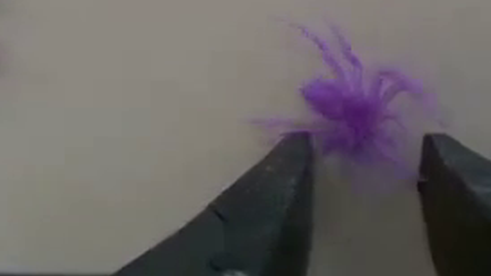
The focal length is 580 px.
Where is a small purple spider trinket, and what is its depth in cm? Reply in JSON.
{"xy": [355, 128], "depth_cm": 11.0}
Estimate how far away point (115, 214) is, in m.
0.111
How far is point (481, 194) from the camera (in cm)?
7.9
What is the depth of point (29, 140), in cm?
11.7
